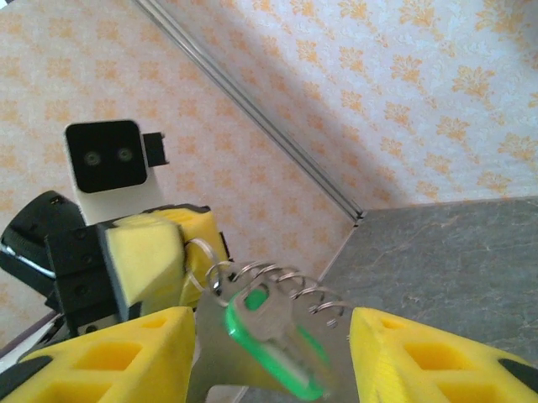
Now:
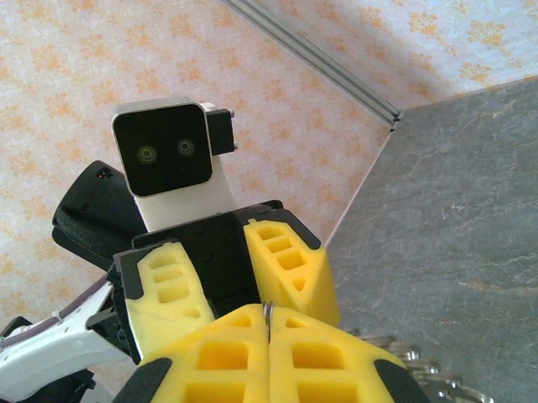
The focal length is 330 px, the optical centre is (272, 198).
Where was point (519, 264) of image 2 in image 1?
hidden
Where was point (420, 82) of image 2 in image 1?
[383, 190]
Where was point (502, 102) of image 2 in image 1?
[448, 216]
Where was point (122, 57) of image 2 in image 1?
hidden
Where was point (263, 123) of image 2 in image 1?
[244, 202]
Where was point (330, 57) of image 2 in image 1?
[310, 156]
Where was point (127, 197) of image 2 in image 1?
moved
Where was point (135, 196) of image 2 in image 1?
moved
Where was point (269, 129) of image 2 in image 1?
[249, 208]
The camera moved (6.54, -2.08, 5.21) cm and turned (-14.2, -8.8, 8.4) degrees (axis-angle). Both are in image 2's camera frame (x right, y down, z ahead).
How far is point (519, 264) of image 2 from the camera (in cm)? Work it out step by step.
Match in image 1: hidden, so can't triangulate
Depth by eye ≈ 35.6 cm
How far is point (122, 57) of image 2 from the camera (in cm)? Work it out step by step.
Match in image 1: hidden, so can't triangulate
Depth by eye ≈ 69.5 cm
